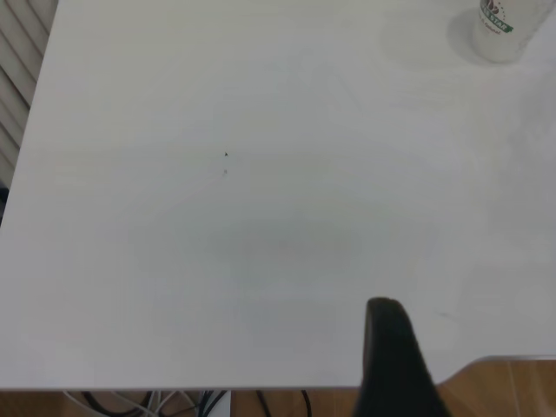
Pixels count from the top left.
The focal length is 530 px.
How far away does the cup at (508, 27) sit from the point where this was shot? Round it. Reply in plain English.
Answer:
About 0.55 meters from the camera.
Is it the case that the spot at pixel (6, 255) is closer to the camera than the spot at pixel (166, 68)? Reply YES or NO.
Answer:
YES
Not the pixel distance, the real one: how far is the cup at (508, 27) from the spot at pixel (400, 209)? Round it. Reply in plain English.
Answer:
~0.22 meters
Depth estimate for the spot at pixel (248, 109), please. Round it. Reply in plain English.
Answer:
The spot at pixel (248, 109) sits about 0.60 meters away.
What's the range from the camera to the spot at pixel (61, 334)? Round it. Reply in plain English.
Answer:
The camera is 0.50 meters from the spot at pixel (61, 334).
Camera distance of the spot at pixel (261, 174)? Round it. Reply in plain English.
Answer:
About 0.56 meters from the camera.
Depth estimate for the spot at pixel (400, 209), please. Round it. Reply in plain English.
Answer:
Its depth is about 0.53 meters.
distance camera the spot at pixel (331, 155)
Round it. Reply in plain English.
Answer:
Maybe 0.57 meters.
